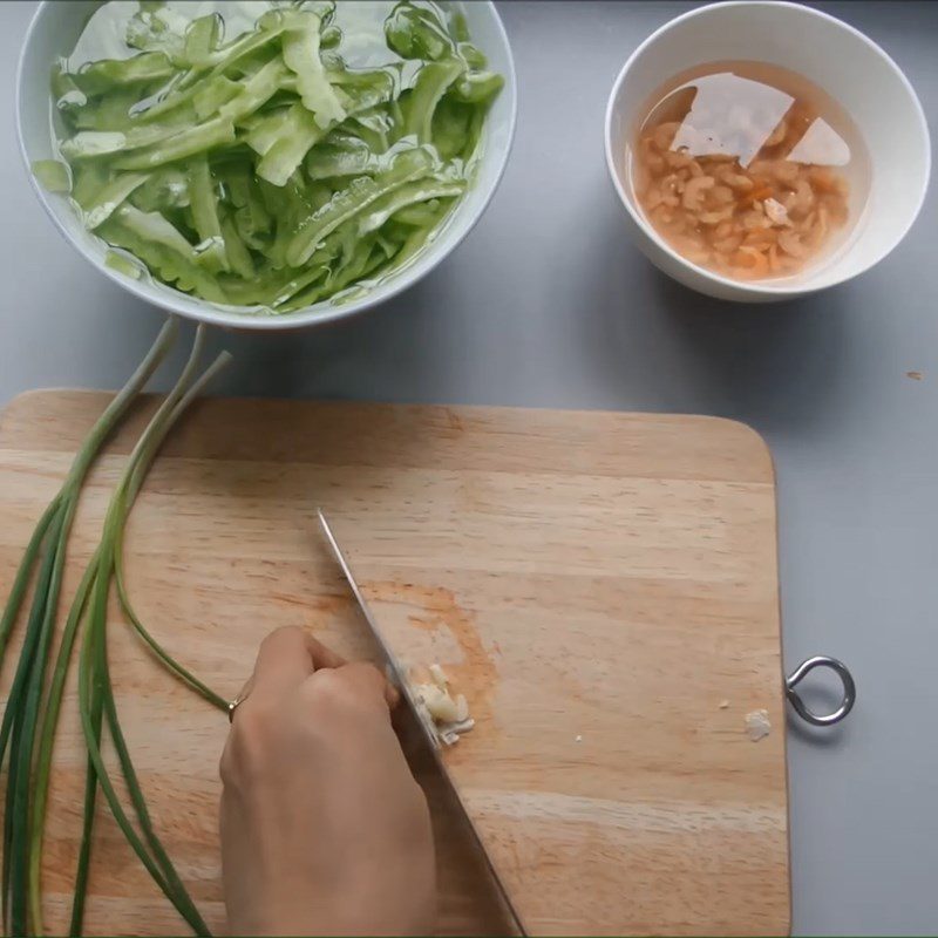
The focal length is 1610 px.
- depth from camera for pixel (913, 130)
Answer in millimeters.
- ~618 millimeters
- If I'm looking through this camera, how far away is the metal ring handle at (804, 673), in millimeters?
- ~634 millimeters
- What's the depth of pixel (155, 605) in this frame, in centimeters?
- ~61.9 centimeters
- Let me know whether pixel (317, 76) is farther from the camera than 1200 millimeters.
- no
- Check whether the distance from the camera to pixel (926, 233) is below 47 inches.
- yes
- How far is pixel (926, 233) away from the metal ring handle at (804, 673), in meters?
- ~0.191 meters
